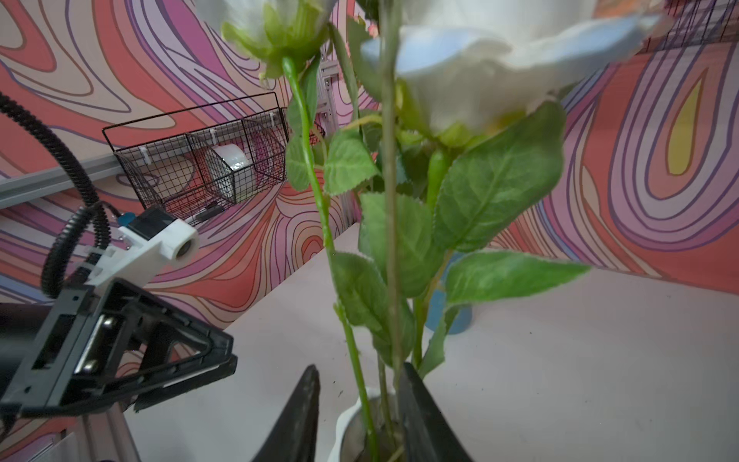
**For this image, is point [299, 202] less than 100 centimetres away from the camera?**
yes

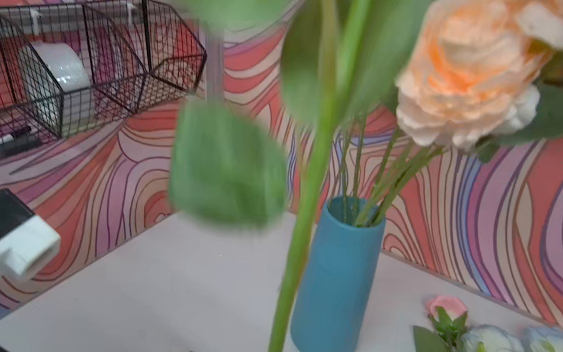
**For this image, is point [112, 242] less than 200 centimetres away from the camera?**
yes

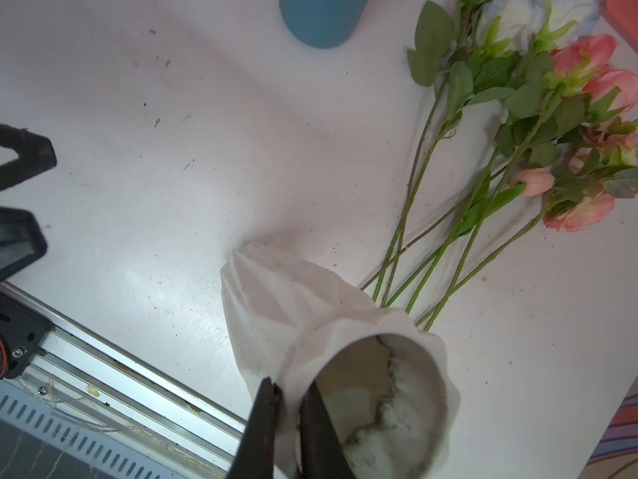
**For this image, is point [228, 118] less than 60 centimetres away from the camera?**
yes

